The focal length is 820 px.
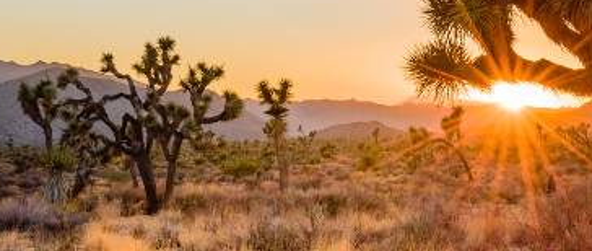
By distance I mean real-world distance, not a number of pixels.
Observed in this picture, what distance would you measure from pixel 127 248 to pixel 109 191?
1548cm

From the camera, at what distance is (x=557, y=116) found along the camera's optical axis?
23.0m

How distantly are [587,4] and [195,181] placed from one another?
28672 mm

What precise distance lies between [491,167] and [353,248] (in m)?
24.4

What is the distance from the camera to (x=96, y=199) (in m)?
27.0

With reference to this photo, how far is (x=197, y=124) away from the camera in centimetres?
2734

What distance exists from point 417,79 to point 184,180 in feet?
89.7

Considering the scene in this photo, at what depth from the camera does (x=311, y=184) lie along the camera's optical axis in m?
32.7

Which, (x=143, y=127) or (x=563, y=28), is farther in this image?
(x=143, y=127)

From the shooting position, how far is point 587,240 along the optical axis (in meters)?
10.3

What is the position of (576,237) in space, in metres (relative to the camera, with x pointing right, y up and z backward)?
(3.62, -1.45, -10.33)

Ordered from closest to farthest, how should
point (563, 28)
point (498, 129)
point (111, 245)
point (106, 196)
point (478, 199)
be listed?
point (563, 28), point (111, 245), point (478, 199), point (106, 196), point (498, 129)

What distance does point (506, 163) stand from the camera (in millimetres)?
38109

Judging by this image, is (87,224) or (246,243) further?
(87,224)

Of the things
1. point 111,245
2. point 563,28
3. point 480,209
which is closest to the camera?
point 563,28

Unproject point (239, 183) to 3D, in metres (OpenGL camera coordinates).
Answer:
(-2.18, -2.32, -34.54)

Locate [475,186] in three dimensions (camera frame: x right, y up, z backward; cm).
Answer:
(601, -205, -2710)

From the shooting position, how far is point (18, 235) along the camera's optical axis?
16979 millimetres

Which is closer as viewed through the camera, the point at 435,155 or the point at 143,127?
the point at 143,127

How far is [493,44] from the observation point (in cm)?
951

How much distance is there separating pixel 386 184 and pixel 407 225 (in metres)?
15.2

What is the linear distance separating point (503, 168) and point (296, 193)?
38.1 feet

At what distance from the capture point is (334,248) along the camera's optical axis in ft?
43.7
